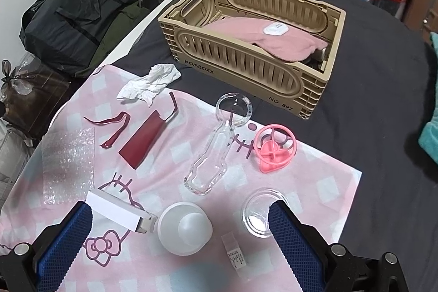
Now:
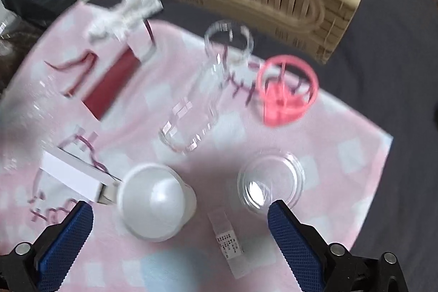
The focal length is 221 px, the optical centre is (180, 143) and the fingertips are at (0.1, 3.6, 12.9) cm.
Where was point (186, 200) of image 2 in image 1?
[206, 227]
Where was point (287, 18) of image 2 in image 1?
[277, 88]
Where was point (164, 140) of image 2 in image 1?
[187, 185]
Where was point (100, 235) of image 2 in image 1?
[136, 257]
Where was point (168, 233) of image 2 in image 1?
[193, 250]
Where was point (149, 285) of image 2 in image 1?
out of view
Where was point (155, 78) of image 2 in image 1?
[179, 137]
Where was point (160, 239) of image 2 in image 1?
[187, 255]
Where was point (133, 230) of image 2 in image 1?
[167, 251]
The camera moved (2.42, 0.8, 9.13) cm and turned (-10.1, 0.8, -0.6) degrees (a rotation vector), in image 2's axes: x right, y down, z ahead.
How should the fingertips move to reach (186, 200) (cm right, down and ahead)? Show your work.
Same point in image 1: (206, 227)
Lens distortion: too large to triangulate
Estimated depth ≈ 18.0 cm
Right of the camera = (x - centre x) · depth / focal length = (186 - 180) · 18.0 / 221 = 0.5 cm
Down from the camera = (y - centre y) · depth / focal length = (200 - 143) · 18.0 / 221 = 4.6 cm
From the fingertips = (right, down, depth) - fingertips = (0.5, 4.6, 18.0) - (0.1, 3.6, 12.9) = (0.4, 1.0, 5.1) cm
Between the fingers? no
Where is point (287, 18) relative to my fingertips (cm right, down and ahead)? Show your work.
Same point in image 1: (277, 88)
Lens distortion: too large to triangulate
Estimated depth ≈ 20.4 cm
Right of the camera ≈ 12.5 cm
Down from the camera ≈ -14.6 cm
From the fingertips = (right, down, depth) - fingertips = (12.5, -14.6, 20.4) - (0.1, 3.6, 12.9) = (12.4, -18.2, 7.5) cm
Between the fingers? no
